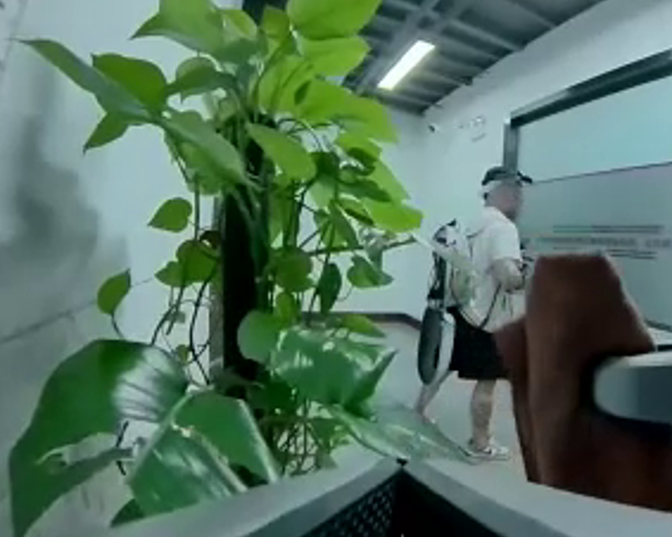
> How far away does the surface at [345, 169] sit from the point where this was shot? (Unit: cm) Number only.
62.2
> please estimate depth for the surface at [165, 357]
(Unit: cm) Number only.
34.6
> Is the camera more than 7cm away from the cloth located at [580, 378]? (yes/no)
yes
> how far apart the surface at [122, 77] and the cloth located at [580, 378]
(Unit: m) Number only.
0.613
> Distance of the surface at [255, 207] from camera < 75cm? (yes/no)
yes
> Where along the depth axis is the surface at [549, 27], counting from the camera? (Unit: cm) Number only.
272.3
